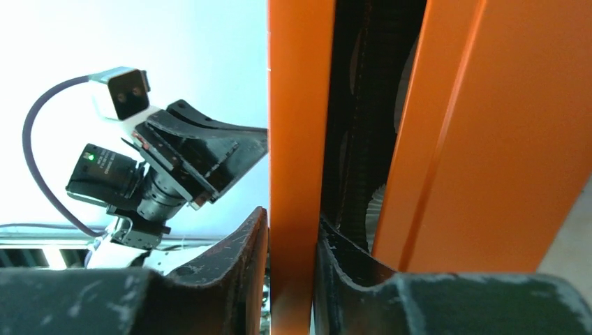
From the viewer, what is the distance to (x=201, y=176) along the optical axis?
0.945ft

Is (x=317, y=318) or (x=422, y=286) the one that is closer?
(x=422, y=286)

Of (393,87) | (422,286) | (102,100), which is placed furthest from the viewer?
(102,100)

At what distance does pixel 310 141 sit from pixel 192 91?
677 mm

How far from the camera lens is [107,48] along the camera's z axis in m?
0.636

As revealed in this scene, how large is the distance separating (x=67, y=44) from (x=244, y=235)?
2.490ft

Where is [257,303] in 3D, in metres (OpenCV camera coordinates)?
(-0.014, 0.049, 0.110)

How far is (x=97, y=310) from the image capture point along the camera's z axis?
31mm

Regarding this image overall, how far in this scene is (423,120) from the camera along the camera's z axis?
0.318 ft

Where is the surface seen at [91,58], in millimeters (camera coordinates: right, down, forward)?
(-443, -240, 644)

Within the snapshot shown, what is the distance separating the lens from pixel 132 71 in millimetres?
285

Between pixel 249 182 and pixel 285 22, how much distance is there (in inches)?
30.47

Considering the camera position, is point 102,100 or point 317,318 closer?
point 317,318

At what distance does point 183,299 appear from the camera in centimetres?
4.4

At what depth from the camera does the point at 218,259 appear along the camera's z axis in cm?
8.2

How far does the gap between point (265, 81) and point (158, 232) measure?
43.1cm

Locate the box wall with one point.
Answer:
(482, 139)

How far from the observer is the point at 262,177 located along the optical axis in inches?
32.49
